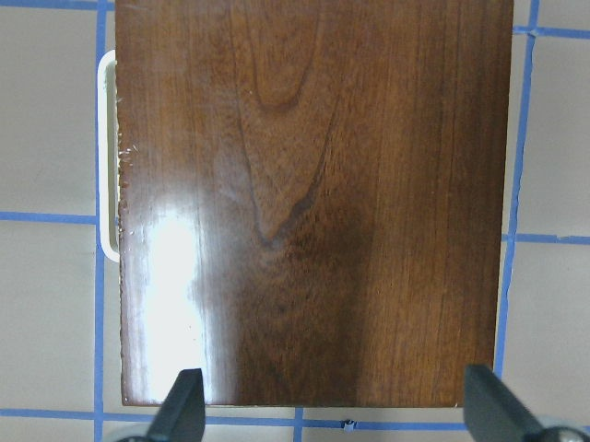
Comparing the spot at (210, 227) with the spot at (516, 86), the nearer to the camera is the spot at (210, 227).
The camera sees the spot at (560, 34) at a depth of 50 centimetres.
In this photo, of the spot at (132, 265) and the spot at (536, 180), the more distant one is the spot at (536, 180).
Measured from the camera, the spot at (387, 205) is 29 centimetres away.
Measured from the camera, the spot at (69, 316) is 51 centimetres away.
